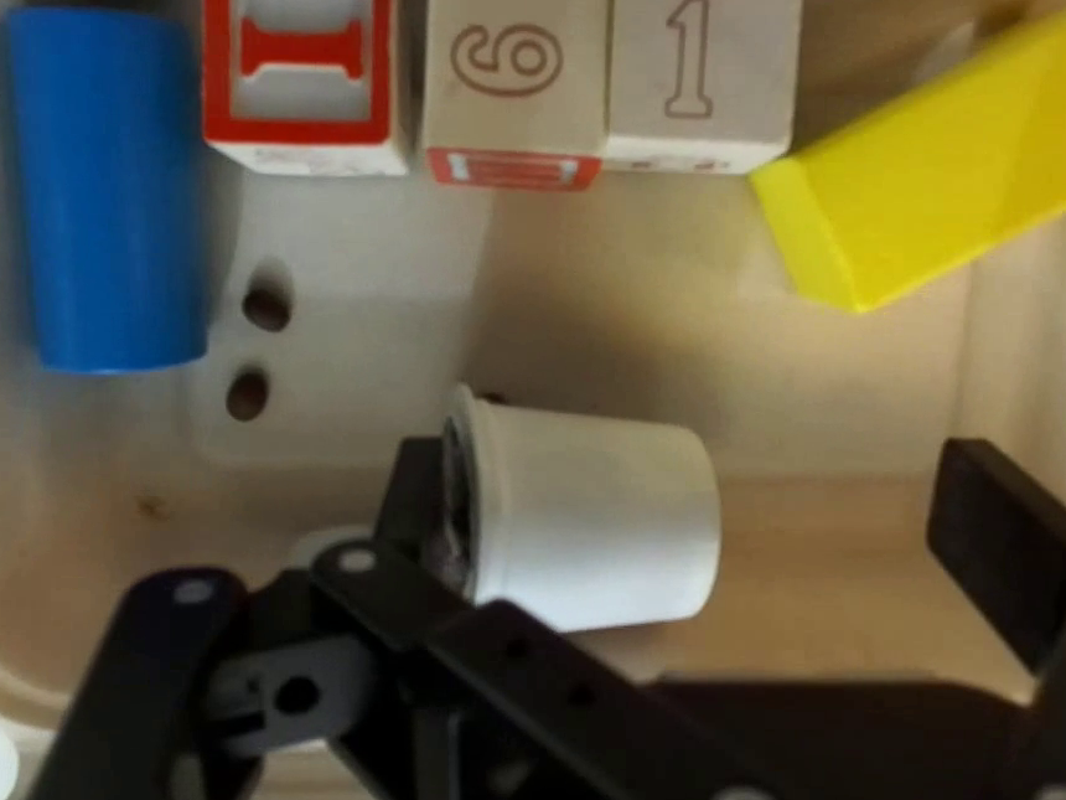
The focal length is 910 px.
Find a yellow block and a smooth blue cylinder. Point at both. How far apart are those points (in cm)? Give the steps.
Yellow block: at (1038, 125), depth ≈ 15.0 cm
Smooth blue cylinder: at (102, 61), depth ≈ 15.0 cm
Difference across the image ≈ 15.5 cm
Depth difference = 15.0 − 15.0 = 0.0 cm
Straight-line distance = √(difference across the image² + depth difference²) = √(15.5² + 0.0²) = 15.5 cm
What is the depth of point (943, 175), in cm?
15.1
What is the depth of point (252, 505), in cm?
19.6
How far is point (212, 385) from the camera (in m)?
0.188
